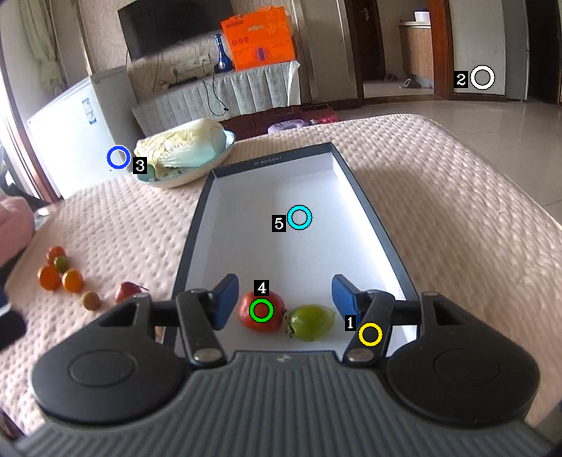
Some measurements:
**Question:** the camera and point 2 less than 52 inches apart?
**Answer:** no

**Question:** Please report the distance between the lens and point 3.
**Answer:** ~62.0 inches

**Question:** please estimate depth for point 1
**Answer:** ~2.5 inches

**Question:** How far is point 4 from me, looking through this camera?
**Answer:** ~6.9 inches

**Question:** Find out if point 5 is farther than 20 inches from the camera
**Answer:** no

